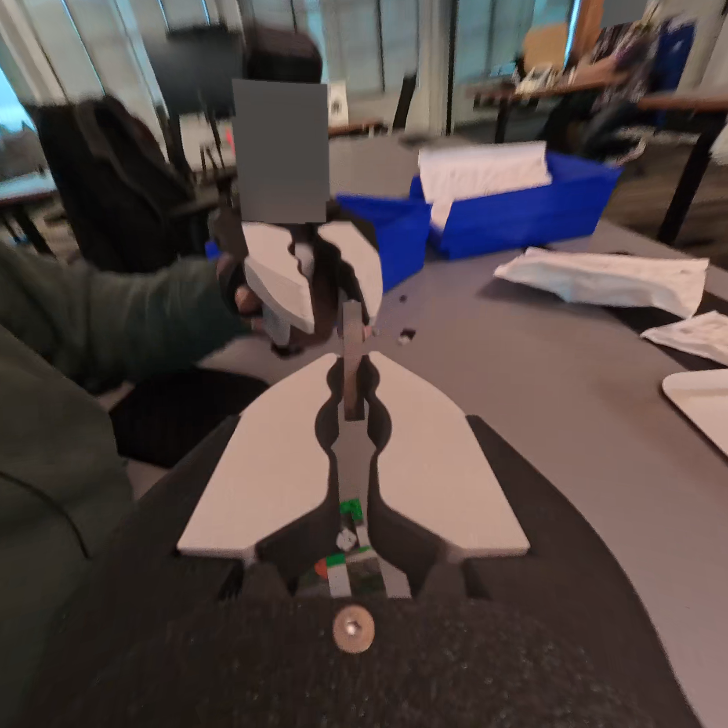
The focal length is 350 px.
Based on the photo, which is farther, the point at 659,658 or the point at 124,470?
the point at 124,470

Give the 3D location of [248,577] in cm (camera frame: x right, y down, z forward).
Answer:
(-1.9, 3.6, 5.6)

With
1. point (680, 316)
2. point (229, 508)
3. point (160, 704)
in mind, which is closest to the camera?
point (160, 704)

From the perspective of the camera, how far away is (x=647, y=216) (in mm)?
2611

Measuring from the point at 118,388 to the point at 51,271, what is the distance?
133mm

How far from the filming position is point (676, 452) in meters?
0.287

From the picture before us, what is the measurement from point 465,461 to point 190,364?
37.6 centimetres

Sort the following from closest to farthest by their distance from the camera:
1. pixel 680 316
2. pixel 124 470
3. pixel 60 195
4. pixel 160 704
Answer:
1. pixel 160 704
2. pixel 124 470
3. pixel 680 316
4. pixel 60 195

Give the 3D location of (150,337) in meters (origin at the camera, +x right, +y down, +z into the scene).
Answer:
(-0.212, -0.024, 0.344)

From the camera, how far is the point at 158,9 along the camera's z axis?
4.928 m

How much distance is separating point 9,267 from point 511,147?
81.7 centimetres

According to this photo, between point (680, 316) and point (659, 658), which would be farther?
point (680, 316)

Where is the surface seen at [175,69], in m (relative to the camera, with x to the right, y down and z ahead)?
(-2.209, -3.394, 4.225)

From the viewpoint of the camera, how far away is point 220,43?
13.772 ft

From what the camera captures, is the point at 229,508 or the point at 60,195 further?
the point at 60,195

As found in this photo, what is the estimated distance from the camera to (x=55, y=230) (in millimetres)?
3640

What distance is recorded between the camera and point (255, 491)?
0.237 feet

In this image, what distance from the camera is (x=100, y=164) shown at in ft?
3.410

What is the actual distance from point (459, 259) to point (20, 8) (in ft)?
24.076

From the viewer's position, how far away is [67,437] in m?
0.260

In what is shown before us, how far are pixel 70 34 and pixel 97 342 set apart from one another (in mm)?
7195

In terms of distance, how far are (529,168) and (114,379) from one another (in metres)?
0.795

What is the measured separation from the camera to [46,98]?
497.2 centimetres
